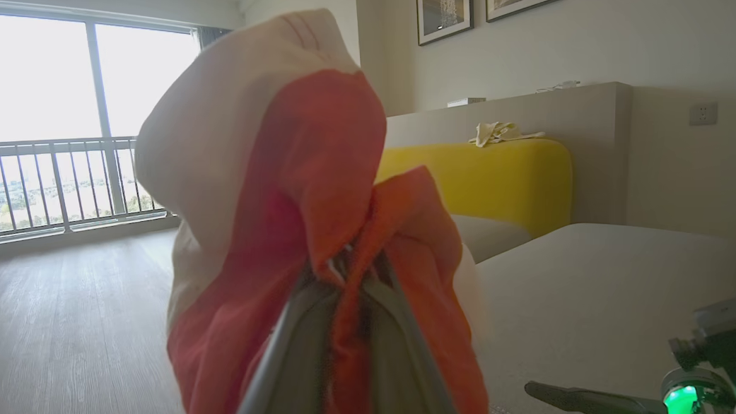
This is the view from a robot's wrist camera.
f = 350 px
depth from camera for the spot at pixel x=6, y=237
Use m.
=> approximately 2.6 m
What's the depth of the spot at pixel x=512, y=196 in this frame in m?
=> approximately 1.4 m
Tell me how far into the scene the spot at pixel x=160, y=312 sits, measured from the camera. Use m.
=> approximately 1.5 m
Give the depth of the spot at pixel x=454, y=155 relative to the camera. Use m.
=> approximately 1.6 m
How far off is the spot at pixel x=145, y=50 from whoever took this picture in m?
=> approximately 3.1 m
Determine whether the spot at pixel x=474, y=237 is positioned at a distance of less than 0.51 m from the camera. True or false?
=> false
